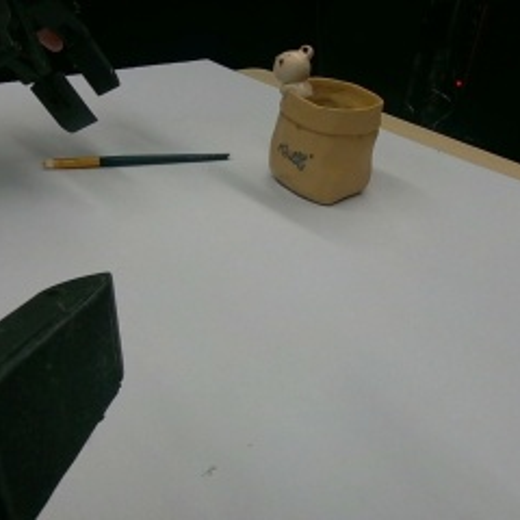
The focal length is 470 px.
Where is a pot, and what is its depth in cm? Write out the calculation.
Position in the image: (326, 135)
Edge pixels: (275, 123), (377, 129)
Size in the image = √((377 − 275)² + (129 − 123)²) = 102 px
Physical size ≈ 7.8 cm
Distance from the camera = focal length × physical size / size in the image = 470 × 7.8 / 102 = 35.9 cm
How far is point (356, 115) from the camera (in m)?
0.33
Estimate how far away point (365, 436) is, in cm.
20.5
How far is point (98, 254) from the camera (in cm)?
29.2
